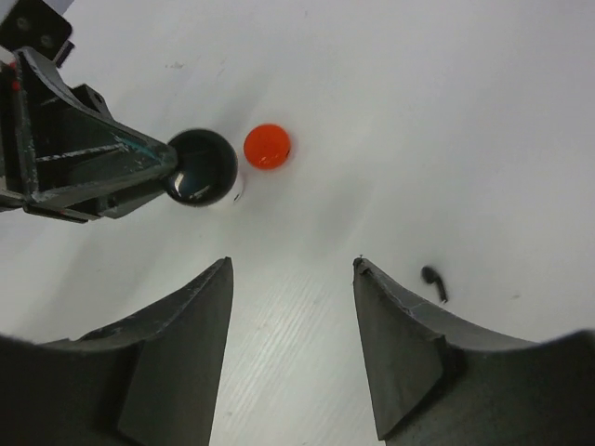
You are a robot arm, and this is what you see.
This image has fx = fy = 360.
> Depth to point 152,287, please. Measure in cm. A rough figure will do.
37 cm.
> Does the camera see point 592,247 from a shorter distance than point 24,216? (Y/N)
Y.
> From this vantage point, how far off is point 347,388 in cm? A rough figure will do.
29 cm.
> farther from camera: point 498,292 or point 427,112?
Point 427,112.
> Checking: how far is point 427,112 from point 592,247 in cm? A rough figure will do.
17 cm.
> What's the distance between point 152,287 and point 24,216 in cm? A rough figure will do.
22 cm.
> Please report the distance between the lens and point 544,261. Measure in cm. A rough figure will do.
28 cm.
